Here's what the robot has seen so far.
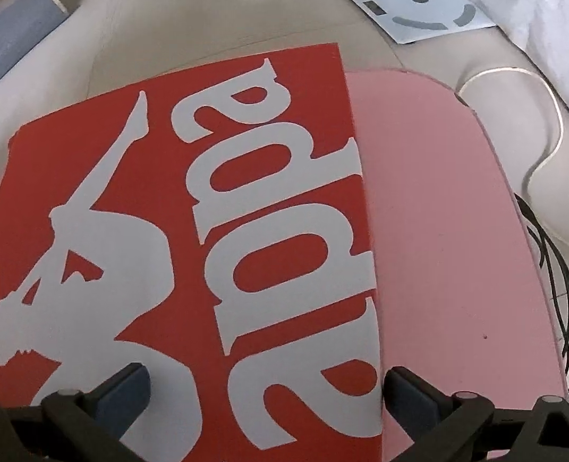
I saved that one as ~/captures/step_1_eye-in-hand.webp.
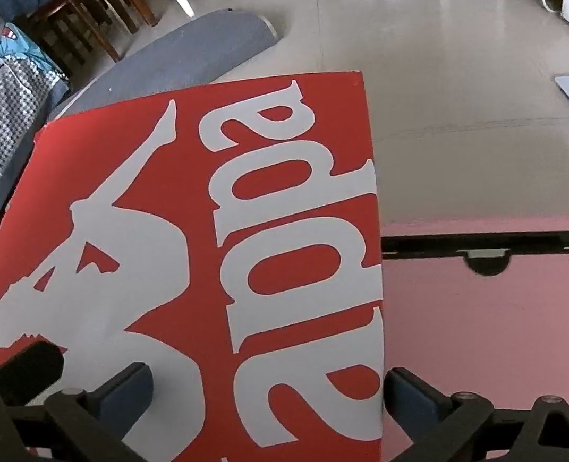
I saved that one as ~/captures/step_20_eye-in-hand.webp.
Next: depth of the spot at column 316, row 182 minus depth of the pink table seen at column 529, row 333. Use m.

Estimated -0.088 meters.

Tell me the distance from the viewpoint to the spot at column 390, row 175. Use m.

It's 0.731 meters away.

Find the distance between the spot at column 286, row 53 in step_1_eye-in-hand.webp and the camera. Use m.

The spot at column 286, row 53 in step_1_eye-in-hand.webp sits about 0.195 meters away.

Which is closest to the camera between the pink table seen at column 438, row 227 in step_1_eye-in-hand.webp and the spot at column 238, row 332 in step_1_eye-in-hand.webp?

The spot at column 238, row 332 in step_1_eye-in-hand.webp, it seems.

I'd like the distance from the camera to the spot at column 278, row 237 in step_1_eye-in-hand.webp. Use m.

Roughly 0.150 meters from the viewpoint.

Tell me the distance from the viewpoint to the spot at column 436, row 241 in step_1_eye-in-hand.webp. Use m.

Depth: 0.191 meters.

